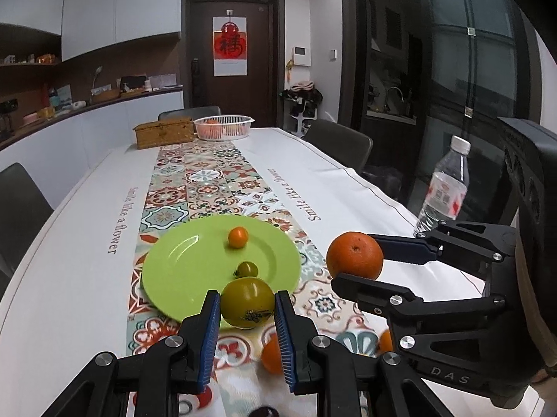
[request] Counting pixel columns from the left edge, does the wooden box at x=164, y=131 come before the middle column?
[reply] yes
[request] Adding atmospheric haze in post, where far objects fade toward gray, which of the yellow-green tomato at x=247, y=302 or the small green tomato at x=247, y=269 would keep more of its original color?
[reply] the yellow-green tomato
